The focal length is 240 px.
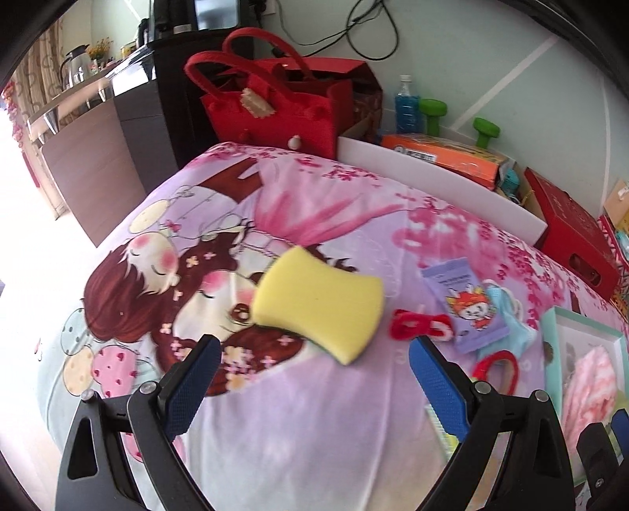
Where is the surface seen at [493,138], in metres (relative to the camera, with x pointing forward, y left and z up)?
(0.433, -0.475, 0.350)

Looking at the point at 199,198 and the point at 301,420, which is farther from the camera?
the point at 199,198

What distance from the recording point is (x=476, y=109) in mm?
410

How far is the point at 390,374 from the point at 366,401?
0.03 metres

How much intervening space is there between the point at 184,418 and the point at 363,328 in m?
0.14

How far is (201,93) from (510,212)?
670mm

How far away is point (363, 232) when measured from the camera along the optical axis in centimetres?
27.6

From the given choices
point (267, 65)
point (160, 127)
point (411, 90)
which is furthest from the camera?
point (411, 90)

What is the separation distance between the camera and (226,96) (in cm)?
35.5

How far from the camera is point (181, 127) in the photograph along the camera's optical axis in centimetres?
42.0

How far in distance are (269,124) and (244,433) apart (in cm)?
47.7

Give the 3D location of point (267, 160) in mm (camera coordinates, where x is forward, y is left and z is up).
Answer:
(371, 76, 184)

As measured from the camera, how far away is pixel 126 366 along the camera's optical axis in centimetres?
16.7

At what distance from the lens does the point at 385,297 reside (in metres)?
0.22

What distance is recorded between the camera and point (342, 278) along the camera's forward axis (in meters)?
0.20

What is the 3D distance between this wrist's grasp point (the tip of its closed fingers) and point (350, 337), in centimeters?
5.1

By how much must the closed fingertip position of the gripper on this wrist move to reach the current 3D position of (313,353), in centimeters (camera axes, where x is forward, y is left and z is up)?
(5.8, 0.0, -3.3)

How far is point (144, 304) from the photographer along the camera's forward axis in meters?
0.21

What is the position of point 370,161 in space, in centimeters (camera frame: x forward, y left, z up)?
(37.7, -9.8, 18.6)

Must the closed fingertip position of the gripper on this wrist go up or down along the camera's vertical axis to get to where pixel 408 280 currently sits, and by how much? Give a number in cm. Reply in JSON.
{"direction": "up", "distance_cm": 2.5}

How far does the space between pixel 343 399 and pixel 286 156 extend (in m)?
0.38

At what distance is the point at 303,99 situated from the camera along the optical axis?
1.044ft

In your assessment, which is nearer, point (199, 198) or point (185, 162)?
point (199, 198)

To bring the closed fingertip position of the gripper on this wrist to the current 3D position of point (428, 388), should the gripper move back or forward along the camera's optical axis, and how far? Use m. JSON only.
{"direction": "back", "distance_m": 0.045}

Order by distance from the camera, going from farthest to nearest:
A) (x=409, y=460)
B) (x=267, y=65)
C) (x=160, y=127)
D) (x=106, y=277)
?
(x=160, y=127), (x=267, y=65), (x=106, y=277), (x=409, y=460)

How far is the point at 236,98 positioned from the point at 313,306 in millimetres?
422
